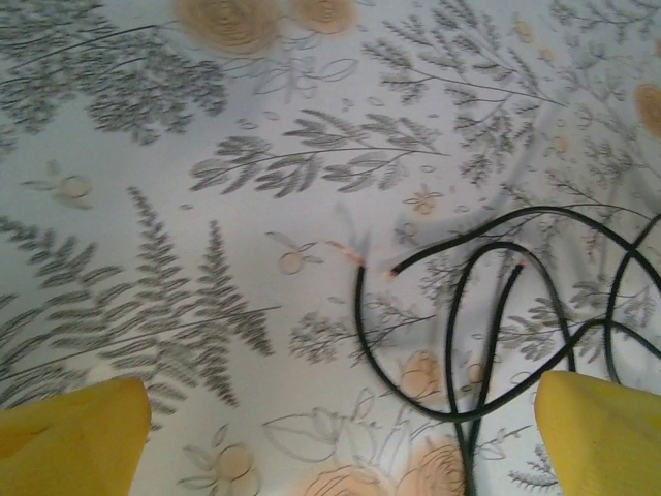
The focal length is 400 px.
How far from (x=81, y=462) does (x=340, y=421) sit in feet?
0.279

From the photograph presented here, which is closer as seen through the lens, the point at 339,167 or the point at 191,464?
the point at 191,464

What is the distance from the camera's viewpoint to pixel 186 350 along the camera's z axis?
0.127 m

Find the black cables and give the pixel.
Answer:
(357,310)

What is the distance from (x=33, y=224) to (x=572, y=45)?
0.919 ft

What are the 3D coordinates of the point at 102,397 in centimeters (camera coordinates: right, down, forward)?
(-4.7, 3.0, 8.1)

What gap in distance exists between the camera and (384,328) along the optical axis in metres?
0.152

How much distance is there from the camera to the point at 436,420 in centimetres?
15.0

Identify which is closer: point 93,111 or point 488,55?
point 93,111

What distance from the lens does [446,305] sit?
16.4cm

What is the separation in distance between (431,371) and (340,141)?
9.8 centimetres

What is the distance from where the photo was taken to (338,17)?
0.581ft

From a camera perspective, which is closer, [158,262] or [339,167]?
[158,262]

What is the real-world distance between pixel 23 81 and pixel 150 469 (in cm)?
12.7

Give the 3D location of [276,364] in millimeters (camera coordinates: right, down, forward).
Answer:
(-19, 39, 136)

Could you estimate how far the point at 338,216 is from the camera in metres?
0.156

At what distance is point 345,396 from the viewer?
0.141 metres

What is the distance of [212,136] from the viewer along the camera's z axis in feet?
0.476
